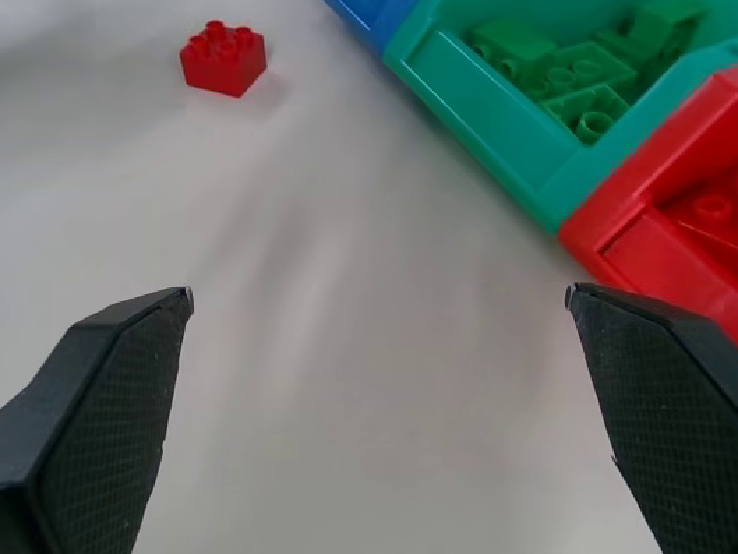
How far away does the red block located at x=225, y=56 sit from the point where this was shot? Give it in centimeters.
That's 25.4 cm.
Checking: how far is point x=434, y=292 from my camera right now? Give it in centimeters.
19.8 cm from the camera.
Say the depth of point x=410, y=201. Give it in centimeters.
It's about 22.5 cm away.
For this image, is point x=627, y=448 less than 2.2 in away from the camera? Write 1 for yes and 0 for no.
0
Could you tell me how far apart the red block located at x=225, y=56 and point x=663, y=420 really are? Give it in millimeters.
I'd say 242 mm.
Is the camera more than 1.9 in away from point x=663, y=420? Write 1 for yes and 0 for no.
1
